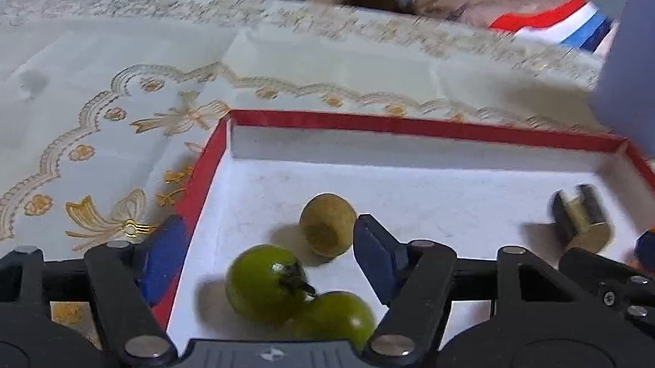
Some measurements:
Looking through the camera, the yellow-brown fruit is about 0.194m away.
The estimated width of the yellow-brown fruit is 0.028m.
Measured from the camera, the red-rimmed white tray is 0.226m away.
